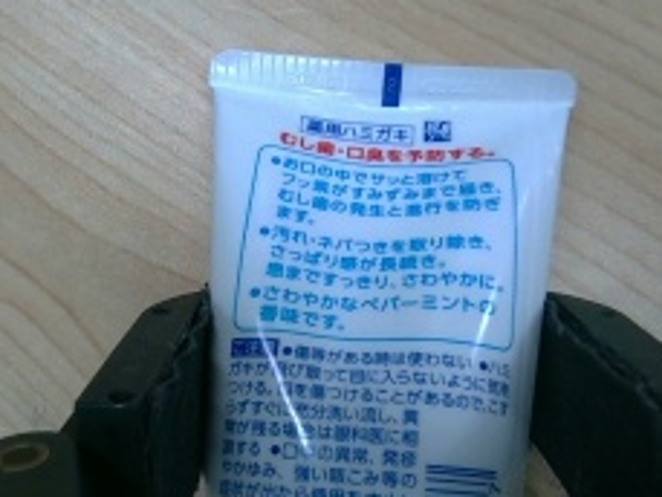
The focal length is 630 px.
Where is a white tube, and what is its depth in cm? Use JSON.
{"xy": [385, 160], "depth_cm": 8.7}
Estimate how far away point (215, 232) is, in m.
0.084
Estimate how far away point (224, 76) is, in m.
0.106
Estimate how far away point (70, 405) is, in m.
0.109
